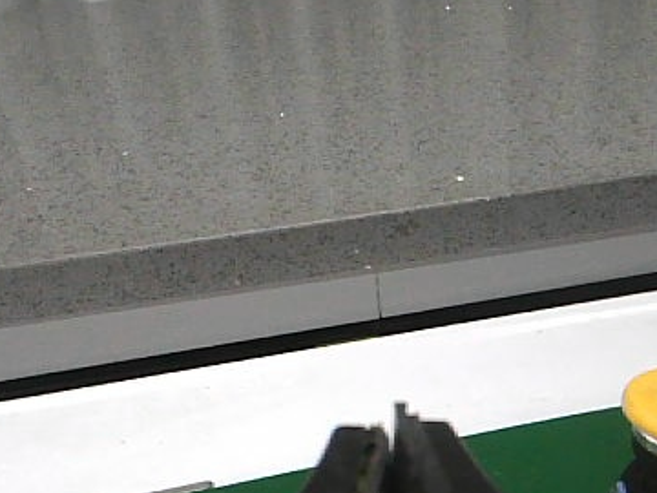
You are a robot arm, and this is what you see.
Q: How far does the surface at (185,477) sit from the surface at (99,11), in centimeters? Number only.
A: 67.2
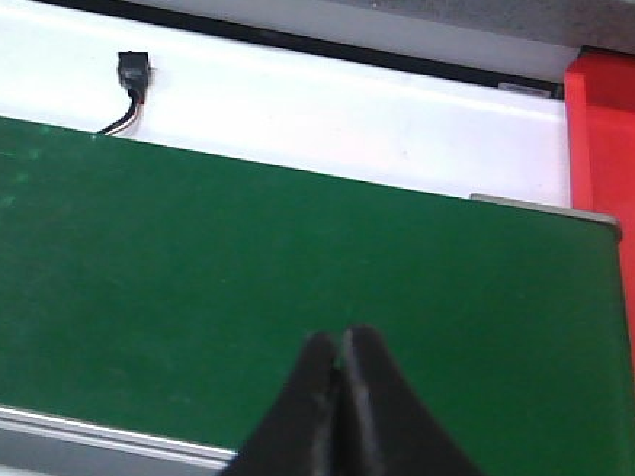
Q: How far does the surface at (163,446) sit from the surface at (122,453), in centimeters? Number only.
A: 2.1
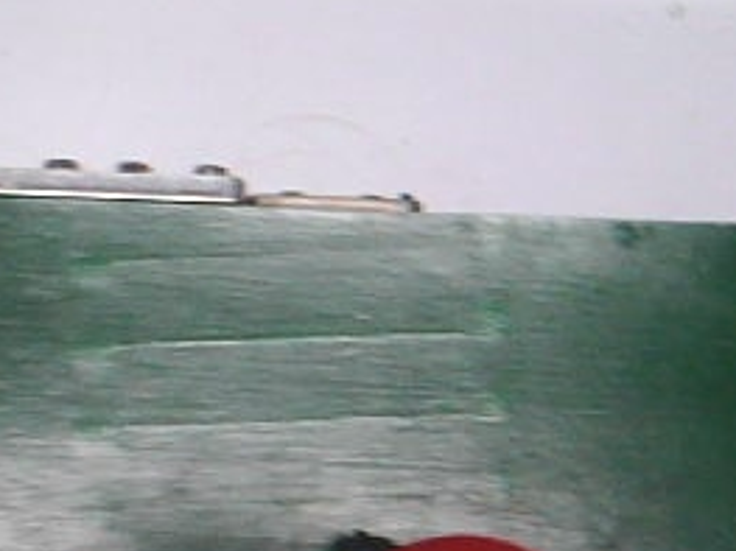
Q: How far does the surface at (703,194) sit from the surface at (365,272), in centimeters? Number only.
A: 11.9
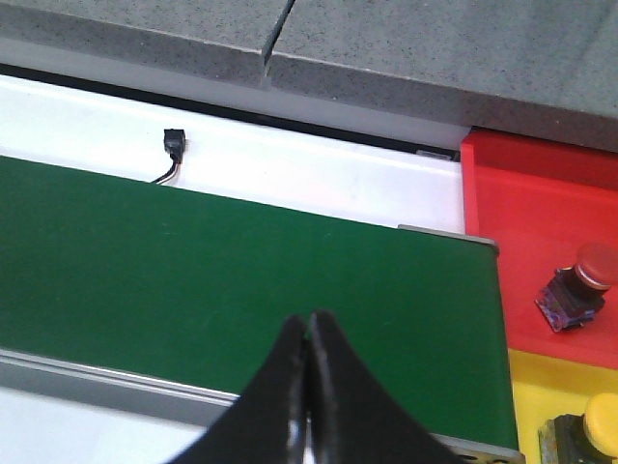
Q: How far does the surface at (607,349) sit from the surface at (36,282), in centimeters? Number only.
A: 43.6
